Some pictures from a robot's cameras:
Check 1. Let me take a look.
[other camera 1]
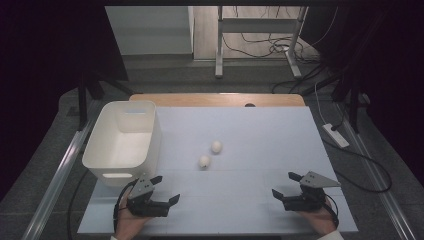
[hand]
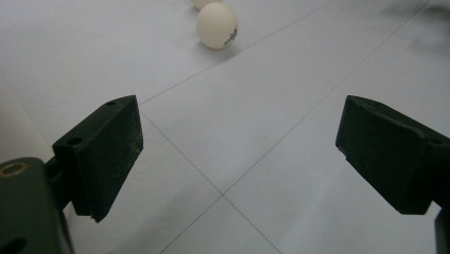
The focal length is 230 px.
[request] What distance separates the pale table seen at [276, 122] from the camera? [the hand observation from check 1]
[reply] About 17.5 centimetres.
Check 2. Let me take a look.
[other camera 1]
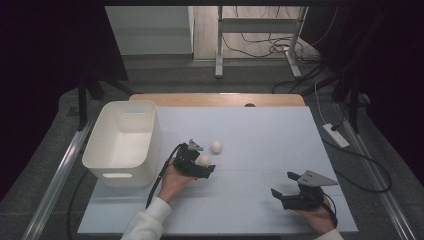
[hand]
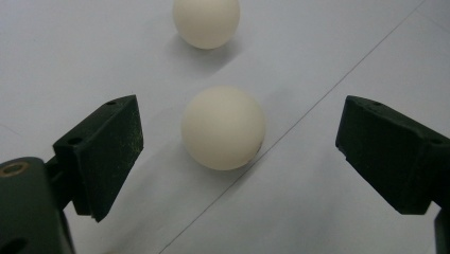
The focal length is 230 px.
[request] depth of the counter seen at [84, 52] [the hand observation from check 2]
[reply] About 14.3 centimetres.
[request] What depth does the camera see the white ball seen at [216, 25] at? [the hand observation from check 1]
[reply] About 20.0 centimetres.
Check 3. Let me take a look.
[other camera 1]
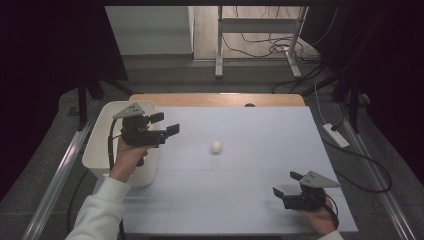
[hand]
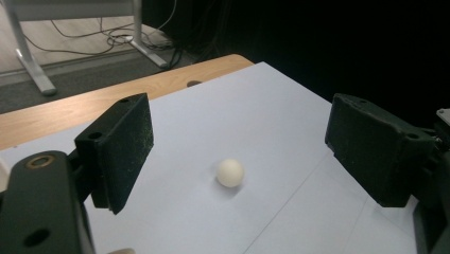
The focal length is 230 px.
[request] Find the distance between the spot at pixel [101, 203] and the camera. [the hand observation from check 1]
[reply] About 6.9 centimetres.
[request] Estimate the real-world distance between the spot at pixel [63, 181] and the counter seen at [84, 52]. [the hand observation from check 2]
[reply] About 11.0 centimetres.
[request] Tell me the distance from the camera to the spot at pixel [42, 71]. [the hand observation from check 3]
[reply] About 140.0 centimetres.
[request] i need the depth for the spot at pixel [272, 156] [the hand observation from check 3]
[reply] About 40.4 centimetres.
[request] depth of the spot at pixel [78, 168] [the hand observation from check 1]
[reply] About 6.2 centimetres.
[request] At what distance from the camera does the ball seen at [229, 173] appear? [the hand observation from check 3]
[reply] About 31.8 centimetres.
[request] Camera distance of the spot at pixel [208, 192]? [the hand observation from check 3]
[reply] About 32.3 centimetres.
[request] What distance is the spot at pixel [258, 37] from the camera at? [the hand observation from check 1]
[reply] About 24.7 centimetres.
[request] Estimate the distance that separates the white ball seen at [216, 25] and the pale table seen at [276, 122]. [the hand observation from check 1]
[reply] About 10.0 centimetres.
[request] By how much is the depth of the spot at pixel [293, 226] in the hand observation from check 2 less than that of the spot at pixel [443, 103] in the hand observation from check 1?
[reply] 9.6 centimetres.
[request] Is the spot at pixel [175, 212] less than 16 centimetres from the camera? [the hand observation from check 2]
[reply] Yes.
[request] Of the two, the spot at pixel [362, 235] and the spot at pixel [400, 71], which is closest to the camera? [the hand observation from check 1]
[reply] The spot at pixel [362, 235].
